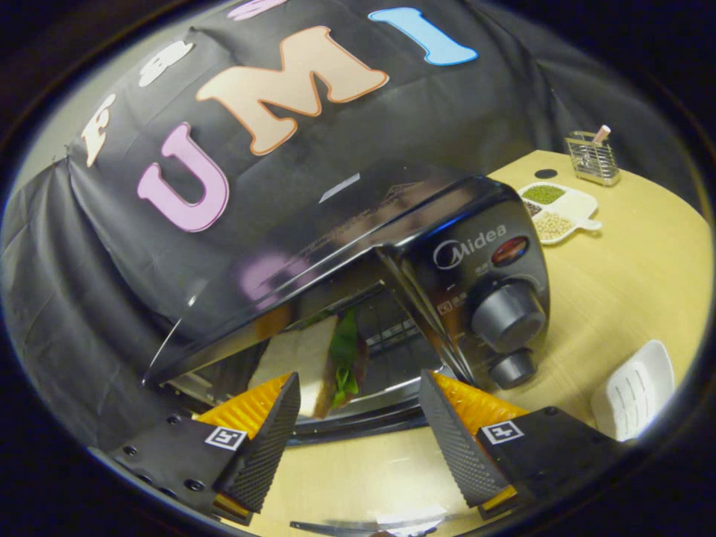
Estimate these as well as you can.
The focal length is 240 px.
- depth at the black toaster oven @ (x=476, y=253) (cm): 8.3
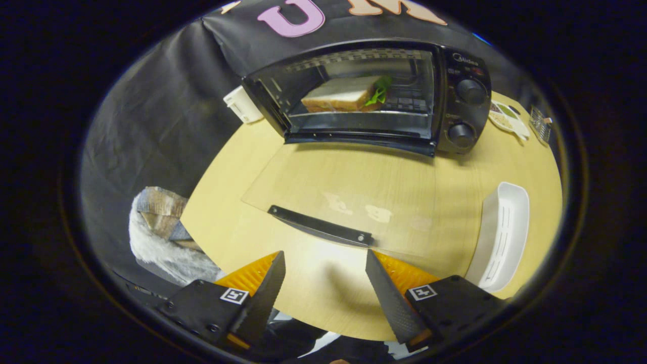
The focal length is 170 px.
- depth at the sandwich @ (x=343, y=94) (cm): 18.1
